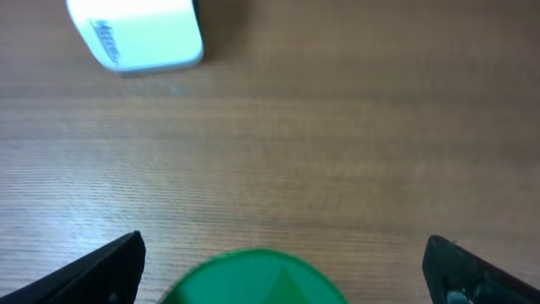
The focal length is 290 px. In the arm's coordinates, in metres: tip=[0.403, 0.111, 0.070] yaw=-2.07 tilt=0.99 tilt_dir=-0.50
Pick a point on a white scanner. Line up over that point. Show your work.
White scanner: at (134, 16)
Going straight down, the gripper lands at: (284, 280)
Error right in the image ≈ -0.113 m
Error up in the image ≈ 0.172 m
Image right, in the arm's axes = (cos(yaw), sin(yaw)) = (cos(-2.07), sin(-2.07)) = (-0.479, -0.878)
Image up, in the arm's axes = (-sin(yaw), cos(yaw)) = (0.878, -0.479)
Move = error right × image right + error up × image up = -0.113 × (-0.479, -0.878) + 0.172 × (0.878, -0.479) = (0.205, 0.017) m
Target = tip + move = (0.403, 0.111) + (0.205, 0.017) = (0.608, 0.128) m
Length of the move = √(0.205² + 0.017²) = 0.206 m
Already lined up (within 0.02 m)? 0.206 ≥ 0.02, so no
